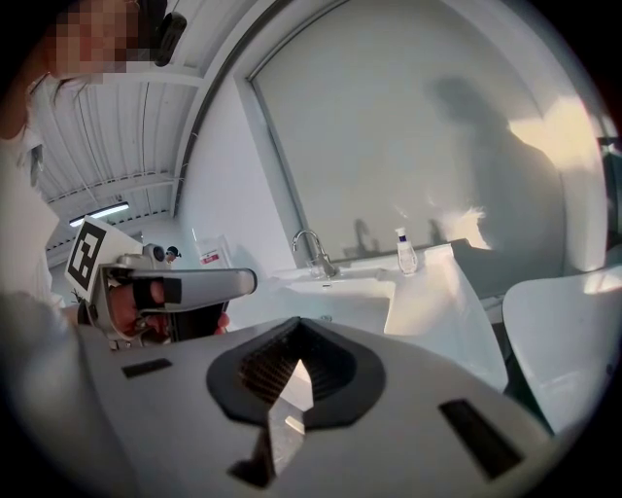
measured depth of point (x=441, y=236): 52.3cm.
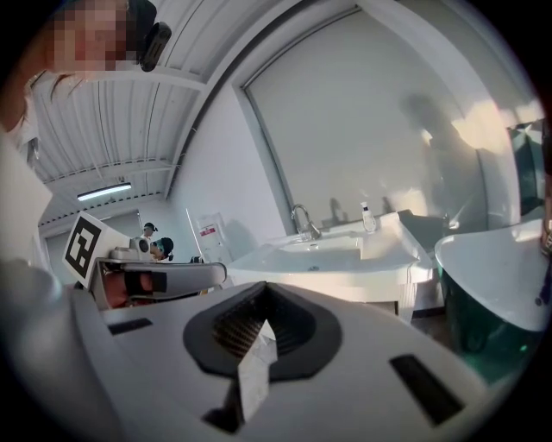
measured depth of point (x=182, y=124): 153.3cm.
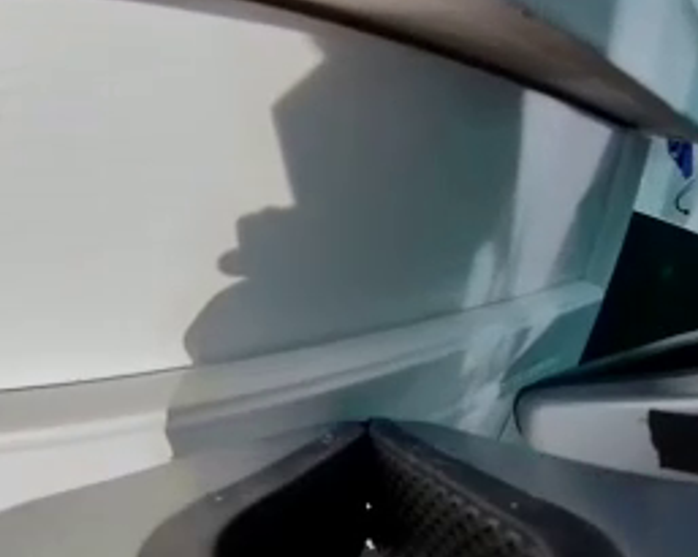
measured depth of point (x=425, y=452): 9.3cm.
